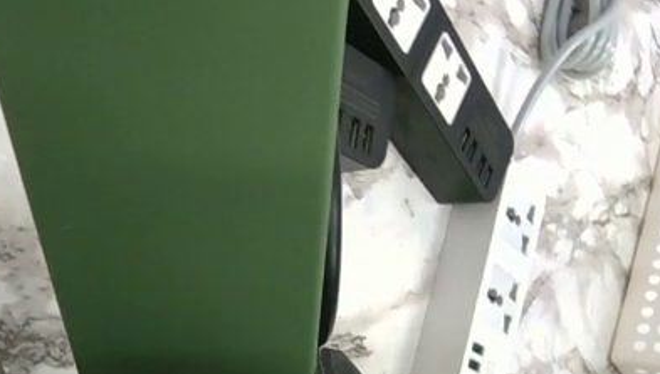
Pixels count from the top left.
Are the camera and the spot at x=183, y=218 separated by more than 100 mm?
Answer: Nope.
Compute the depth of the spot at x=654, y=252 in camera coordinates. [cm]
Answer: 63 cm.
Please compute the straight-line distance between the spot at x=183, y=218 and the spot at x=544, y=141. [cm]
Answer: 49 cm.
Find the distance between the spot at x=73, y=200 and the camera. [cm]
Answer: 7 cm.
